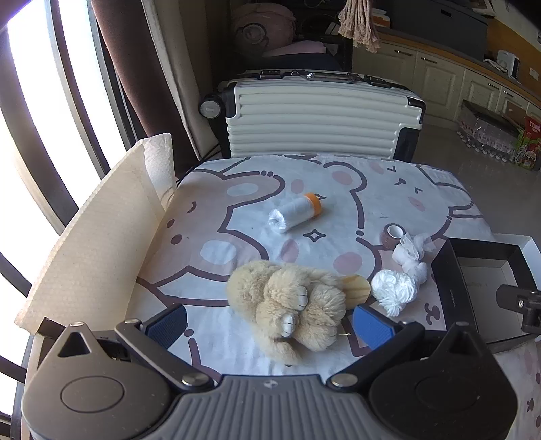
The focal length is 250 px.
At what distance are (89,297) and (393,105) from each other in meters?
0.693

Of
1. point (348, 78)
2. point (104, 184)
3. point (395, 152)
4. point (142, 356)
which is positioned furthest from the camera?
point (395, 152)

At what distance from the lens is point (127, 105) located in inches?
17.77

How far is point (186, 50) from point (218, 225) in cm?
37.8

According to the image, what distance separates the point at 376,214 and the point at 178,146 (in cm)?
46.8

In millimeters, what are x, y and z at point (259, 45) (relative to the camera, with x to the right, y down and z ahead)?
(-28, -587, 562)

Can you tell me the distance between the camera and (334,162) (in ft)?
1.809

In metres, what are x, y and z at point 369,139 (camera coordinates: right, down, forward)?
(0.240, -0.261, 0.537)

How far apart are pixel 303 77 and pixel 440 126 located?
125.3 centimetres

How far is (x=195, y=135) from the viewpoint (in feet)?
1.767

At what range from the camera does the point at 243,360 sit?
0.977ft

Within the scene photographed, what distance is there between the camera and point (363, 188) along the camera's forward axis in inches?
19.69

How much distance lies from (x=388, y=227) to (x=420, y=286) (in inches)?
4.50

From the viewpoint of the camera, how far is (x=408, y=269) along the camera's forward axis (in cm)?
34.3

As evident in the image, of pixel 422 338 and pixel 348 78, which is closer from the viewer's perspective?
pixel 422 338

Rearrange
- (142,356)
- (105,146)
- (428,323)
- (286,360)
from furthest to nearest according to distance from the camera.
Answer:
(105,146) → (428,323) → (286,360) → (142,356)

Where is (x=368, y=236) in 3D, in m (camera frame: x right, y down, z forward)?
(0.172, -0.020, 0.416)

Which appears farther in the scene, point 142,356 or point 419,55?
point 419,55

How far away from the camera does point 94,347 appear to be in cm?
6.6

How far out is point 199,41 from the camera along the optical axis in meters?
0.506

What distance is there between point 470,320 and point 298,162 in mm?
470

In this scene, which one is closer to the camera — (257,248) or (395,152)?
(257,248)

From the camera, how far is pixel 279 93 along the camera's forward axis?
1.536 ft
